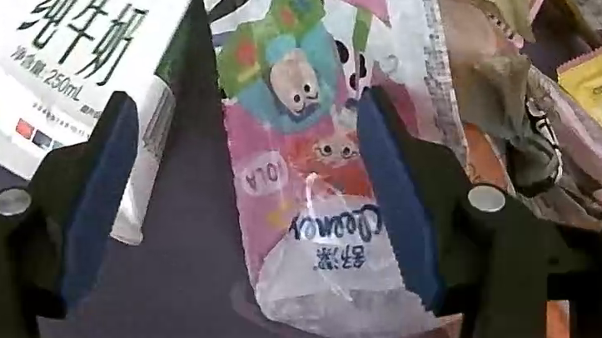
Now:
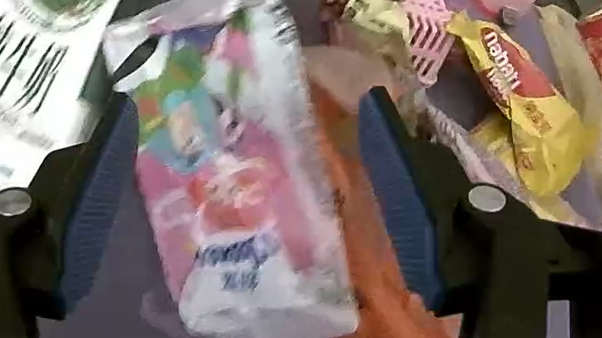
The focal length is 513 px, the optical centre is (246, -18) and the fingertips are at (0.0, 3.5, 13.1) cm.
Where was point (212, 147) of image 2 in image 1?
[329, 100]
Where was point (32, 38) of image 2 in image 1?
out of view
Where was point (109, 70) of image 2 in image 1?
[205, 8]
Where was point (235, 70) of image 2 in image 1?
[362, 12]
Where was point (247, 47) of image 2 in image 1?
out of view
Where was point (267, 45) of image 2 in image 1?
out of view
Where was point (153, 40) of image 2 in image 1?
out of view
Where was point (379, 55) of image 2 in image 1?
[478, 3]
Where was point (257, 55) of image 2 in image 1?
out of view
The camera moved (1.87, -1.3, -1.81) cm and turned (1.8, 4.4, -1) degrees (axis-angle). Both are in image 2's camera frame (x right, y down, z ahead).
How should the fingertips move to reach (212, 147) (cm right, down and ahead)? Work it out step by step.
Match in image 1: (329, 100)
Lens distortion: small
Corrected for the turn = (329, 100) rotated by (-1.8, -4.4, 1) degrees = (287, 117)
Parallax in x = 287 - 212 = 75 px
Pixels from centre = 287 - 246 = 41 px
Depth = (focal length × move right - pixels from centre × move ahead) / parallax = (513 × 1.87 - 41 × (-1.81)) / 75 = (959.31 - (-74.21)) / 75 = 1033.52 / 75 = 13.8 cm
Right of the camera ≈ -1.0 cm
Down from the camera ≈ 4.6 cm
From the fingertips = (right, down, depth) - fingertips = (-1.0, 4.6, 13.8) - (0.0, 3.5, 13.1) = (-1.0, 1.1, 0.7) cm
Would the fingertips close on that exact spot? maybe
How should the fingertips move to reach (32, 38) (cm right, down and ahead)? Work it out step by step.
Match in image 1: out of view, so can't triangulate
Depth by eye ≈ 16.3 cm
Right of the camera ≈ -7.3 cm
Down from the camera ≈ 1.9 cm
From the fingertips = (right, down, depth) - fingertips = (-7.3, 1.9, 16.3) - (0.0, 3.5, 13.1) = (-7.3, -1.6, 3.2) cm
Would the fingertips close on that exact spot? no
